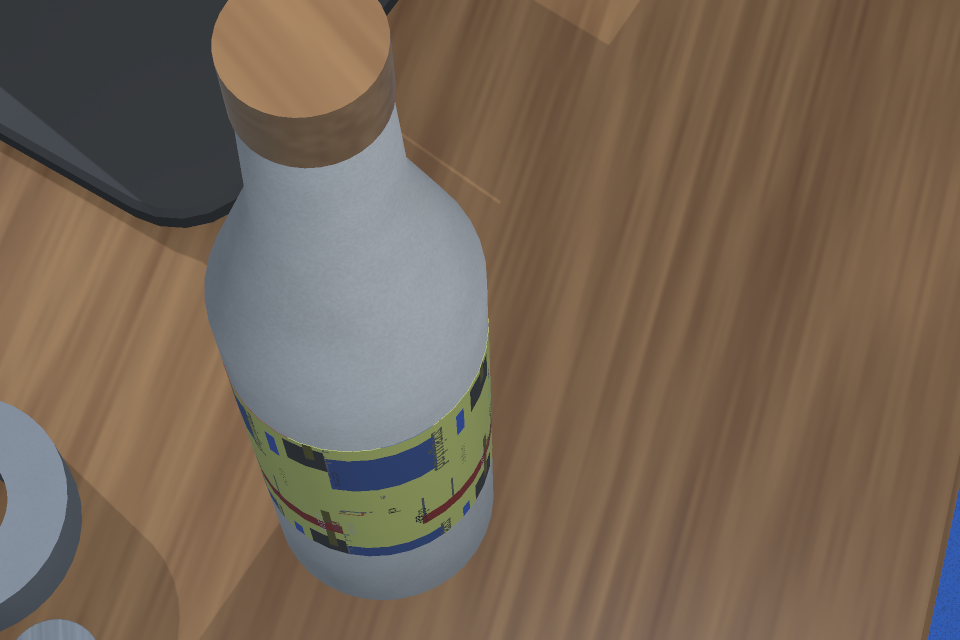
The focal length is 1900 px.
<question>Let me know the depth of the spot at pixel 105,94.</question>
<answer>About 57 centimeters</answer>
<question>What's the distance to the bottle near 349,305 from the camera position?</question>
<answer>About 37 centimeters</answer>
<question>Give the 3D distance separating the bottle near 349,305 and the spot at pixel 753,439.</question>
<answer>About 20 centimeters</answer>
<question>What's the depth of the spot at pixel 5,595 in this frame?</question>
<answer>About 50 centimeters</answer>
<question>For this image, determine the depth of the spot at pixel 419,431.</question>
<answer>About 41 centimeters</answer>
